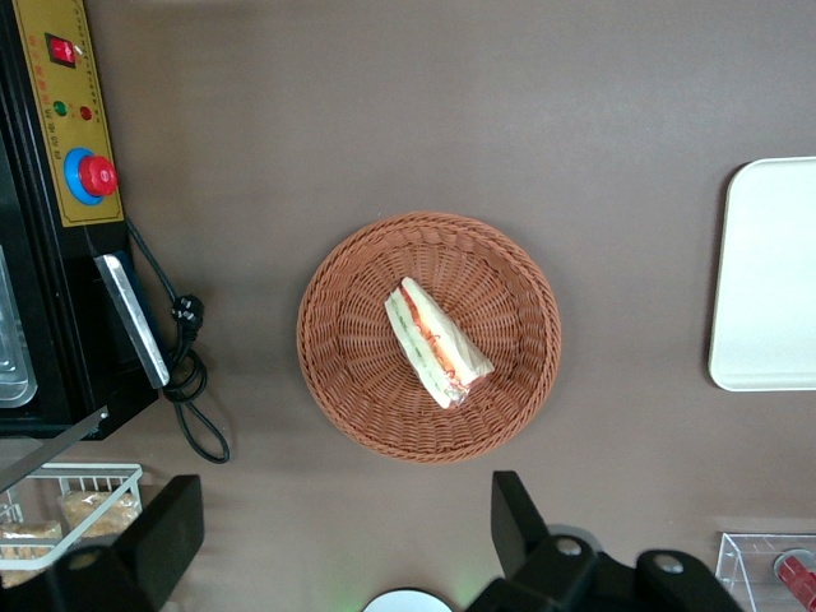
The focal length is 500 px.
Quick check: width of the plastic-wrapped triangular white-bread sandwich? Answer in inches.
approx. 2.5 in
Quick check: width of the round reddish-brown basket? Answer in inches.
approx. 11.6 in
The round reddish-brown basket and the plastic-wrapped triangular white-bread sandwich: which of them is farther from the lens?
the round reddish-brown basket
